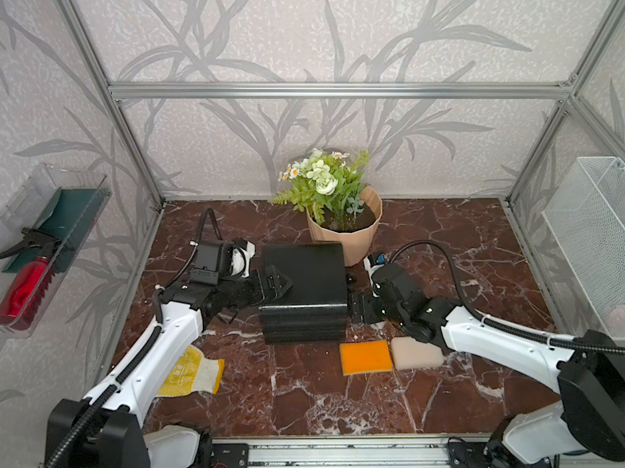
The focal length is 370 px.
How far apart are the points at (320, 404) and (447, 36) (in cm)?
89.9
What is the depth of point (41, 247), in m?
0.66
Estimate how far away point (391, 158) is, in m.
1.16
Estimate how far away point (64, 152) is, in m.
0.83
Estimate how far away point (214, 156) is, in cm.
114.6
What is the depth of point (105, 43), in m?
0.88
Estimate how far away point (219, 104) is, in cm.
101.1
